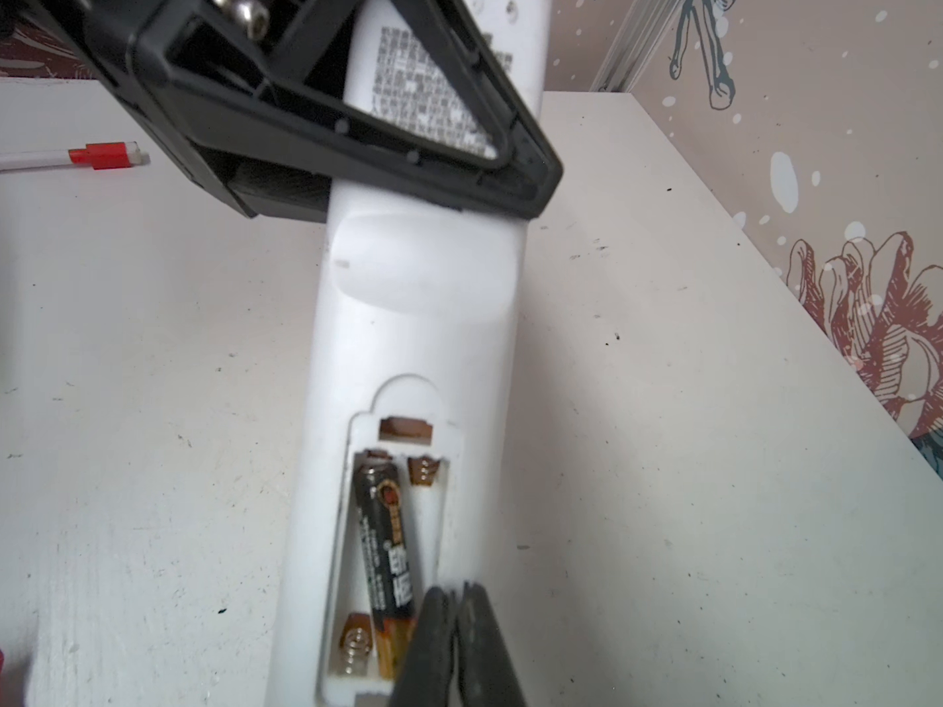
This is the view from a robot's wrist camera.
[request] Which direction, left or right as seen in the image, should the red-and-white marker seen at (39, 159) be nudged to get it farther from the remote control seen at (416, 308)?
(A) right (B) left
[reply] B
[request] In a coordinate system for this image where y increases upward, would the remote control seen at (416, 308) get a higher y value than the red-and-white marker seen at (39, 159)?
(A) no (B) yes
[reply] A
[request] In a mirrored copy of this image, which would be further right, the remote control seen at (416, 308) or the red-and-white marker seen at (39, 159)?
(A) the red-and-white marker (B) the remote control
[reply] A
